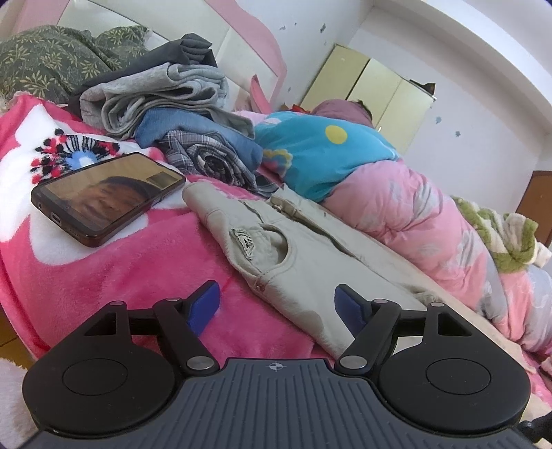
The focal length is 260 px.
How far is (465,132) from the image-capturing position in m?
2.118

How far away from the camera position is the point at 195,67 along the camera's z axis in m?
0.319

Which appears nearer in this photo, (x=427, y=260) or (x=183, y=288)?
(x=183, y=288)

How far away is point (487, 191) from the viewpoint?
2153mm

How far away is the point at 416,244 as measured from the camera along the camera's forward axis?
566 millimetres

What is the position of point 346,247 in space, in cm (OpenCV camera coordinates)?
(9.9, 2.8, 36.4)

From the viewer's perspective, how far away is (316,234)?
360 mm

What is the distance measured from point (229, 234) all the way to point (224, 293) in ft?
0.160

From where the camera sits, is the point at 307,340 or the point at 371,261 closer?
the point at 307,340

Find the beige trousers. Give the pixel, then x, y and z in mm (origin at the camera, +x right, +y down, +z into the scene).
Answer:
(293, 262), at (14, 30, 221)

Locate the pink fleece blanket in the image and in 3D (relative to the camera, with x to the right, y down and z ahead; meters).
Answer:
(103, 276), at (-0.101, 0.028, 0.123)

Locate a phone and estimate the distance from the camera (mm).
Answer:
(106, 197), 167 mm

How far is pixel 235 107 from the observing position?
1.134 metres

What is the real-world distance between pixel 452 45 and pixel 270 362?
10.995ft

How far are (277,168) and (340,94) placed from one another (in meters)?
1.882

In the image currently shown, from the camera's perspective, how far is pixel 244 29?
2.866 ft

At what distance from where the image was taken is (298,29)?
1.354 m

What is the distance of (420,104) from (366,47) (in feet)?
3.348

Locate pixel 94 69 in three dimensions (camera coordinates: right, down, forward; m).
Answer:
(-0.320, -0.277, 0.304)

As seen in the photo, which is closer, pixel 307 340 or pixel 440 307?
pixel 440 307
